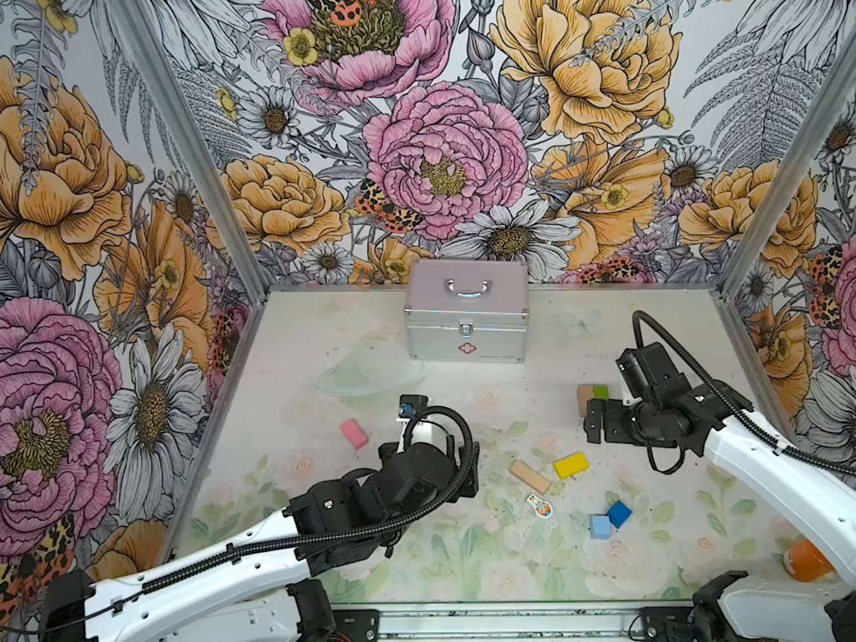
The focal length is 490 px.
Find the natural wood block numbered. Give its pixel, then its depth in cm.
(534, 478), 91.3 cm
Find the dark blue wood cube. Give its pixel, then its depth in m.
(618, 513), 0.860 m
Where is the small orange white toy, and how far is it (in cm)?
(543, 508), 87.0 cm
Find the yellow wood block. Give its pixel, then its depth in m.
(575, 465), 0.936 m
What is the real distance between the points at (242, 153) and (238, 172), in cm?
4.6
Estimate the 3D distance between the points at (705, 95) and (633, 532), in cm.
80.5
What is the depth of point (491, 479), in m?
0.920
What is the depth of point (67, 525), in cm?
68.7
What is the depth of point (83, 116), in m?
0.715
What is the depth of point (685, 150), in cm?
99.9
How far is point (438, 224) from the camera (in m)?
1.137
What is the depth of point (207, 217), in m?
1.051
